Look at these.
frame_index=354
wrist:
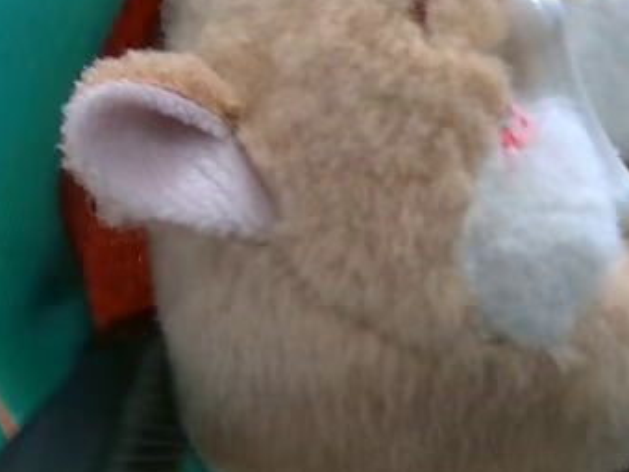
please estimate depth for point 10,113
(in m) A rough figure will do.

Point 10,113 sits about 0.08 meters away.

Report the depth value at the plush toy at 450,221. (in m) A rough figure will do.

It's 0.06 meters away.

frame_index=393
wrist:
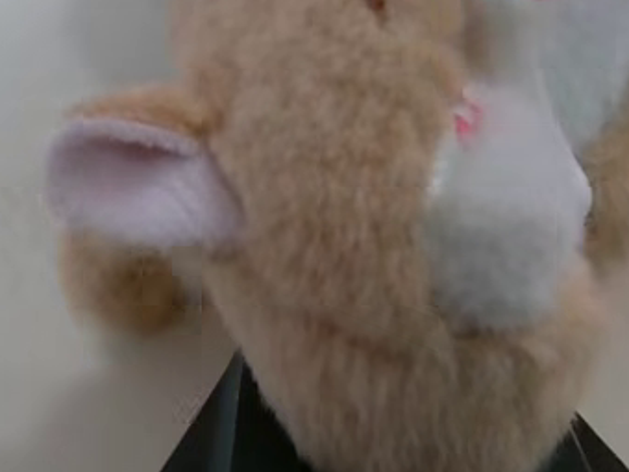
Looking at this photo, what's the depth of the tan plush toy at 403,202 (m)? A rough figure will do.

Approximately 0.06 meters.

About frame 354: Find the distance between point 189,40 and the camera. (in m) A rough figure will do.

0.08 meters, roughly.

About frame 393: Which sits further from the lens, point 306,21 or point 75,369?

Point 75,369, by depth.

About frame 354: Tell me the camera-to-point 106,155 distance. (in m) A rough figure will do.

I'd estimate 0.07 meters.

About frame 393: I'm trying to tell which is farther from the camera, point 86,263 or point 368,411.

It's point 86,263.

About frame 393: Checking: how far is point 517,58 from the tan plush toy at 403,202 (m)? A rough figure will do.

Estimated: 0.02 meters.

